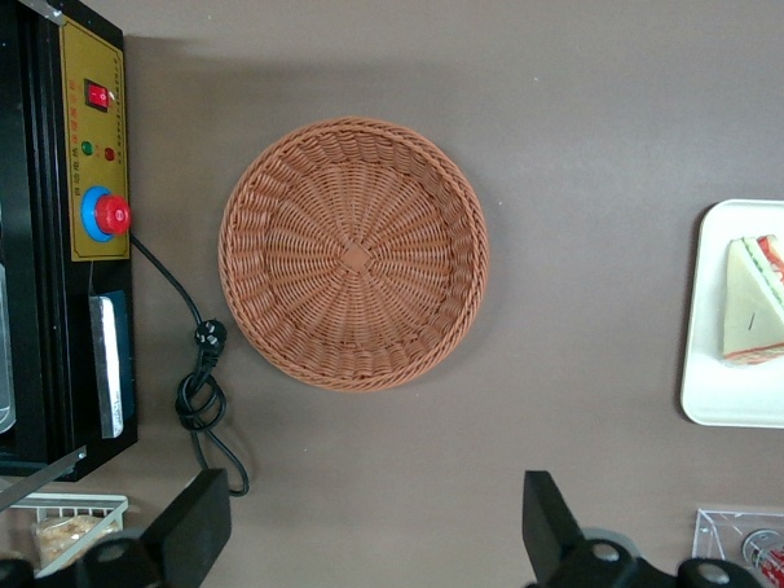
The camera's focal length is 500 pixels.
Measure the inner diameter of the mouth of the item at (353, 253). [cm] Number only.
27.1
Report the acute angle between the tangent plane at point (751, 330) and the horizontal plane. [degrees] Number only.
89
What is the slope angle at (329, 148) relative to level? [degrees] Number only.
57
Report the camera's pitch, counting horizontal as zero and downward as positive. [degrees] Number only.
83
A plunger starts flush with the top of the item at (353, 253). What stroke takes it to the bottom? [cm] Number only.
4.5
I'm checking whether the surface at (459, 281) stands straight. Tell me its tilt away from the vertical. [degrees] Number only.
35
